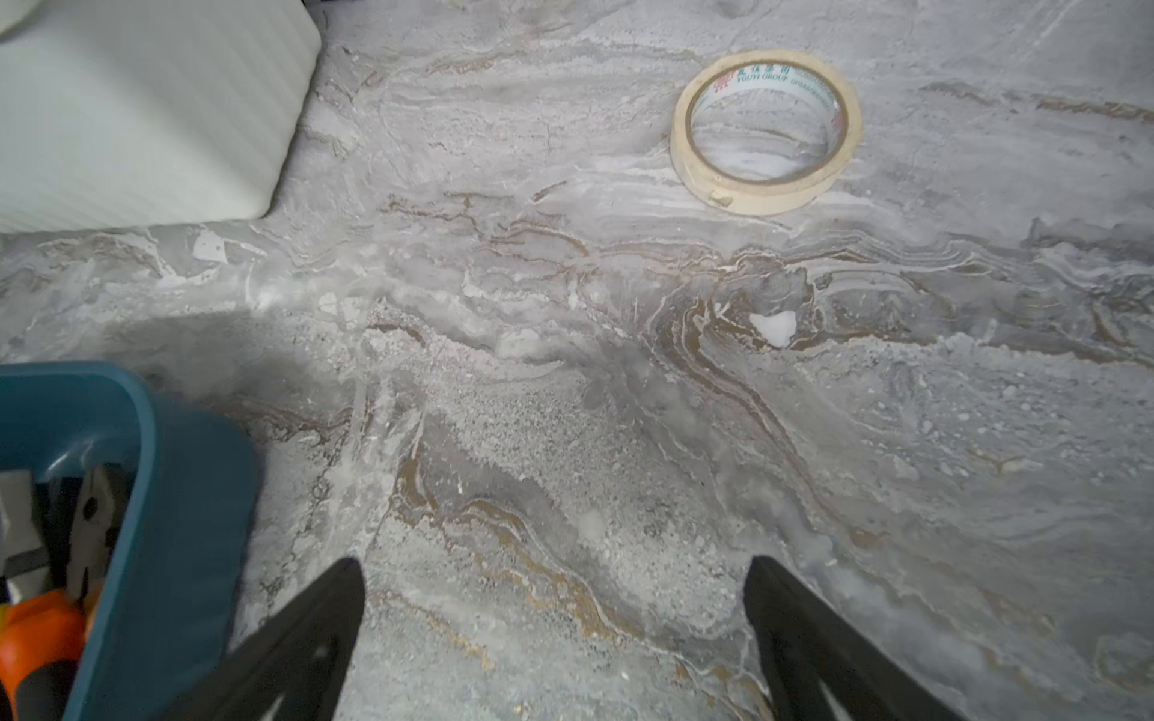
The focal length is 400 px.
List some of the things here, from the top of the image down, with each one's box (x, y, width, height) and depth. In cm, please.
1. masking tape roll: [670, 50, 192, 166], 23.4 cm
2. blue plastic bin: [0, 362, 259, 359], 16.0 cm

